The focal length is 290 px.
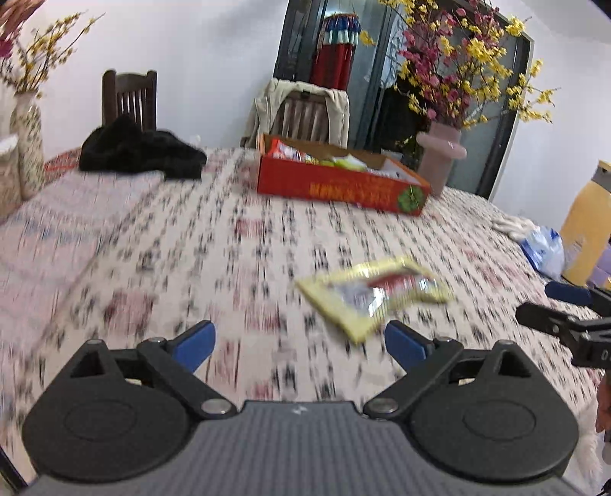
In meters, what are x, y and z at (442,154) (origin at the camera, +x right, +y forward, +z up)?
(0.373, 0.656, 0.262)

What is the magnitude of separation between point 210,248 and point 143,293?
10.2 centimetres

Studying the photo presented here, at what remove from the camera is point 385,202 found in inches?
19.86

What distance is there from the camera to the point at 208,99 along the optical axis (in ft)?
5.324

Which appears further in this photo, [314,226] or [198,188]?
[198,188]

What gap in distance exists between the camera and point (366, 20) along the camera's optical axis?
5.368ft

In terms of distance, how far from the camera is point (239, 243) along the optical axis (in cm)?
33.2

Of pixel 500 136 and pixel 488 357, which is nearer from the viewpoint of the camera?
pixel 488 357

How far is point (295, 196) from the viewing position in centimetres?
48.0

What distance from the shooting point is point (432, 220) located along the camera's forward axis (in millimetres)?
542

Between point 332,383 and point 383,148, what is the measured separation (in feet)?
13.274

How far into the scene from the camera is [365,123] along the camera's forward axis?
6.621 feet

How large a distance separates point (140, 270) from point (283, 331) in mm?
157

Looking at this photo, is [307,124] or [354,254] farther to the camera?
[307,124]

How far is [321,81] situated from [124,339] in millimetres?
1581

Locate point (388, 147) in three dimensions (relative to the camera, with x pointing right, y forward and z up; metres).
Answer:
(1.243, 3.766, 1.526)

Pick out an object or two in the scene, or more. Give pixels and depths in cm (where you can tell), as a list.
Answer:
- yellow container [586, 235]
- yellow snack packet [376, 296]: 26.0 cm
- black garment [139, 152]: 44.2 cm
- open red cardboard box [339, 184]: 47.5 cm

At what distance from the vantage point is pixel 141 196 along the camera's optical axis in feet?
1.199
